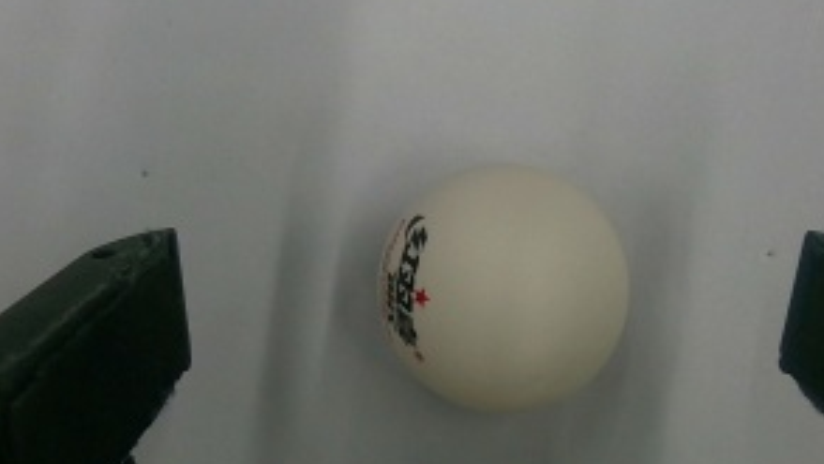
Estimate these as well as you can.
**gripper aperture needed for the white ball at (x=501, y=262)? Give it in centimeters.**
3.8 cm

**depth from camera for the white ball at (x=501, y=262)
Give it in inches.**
3.4 in

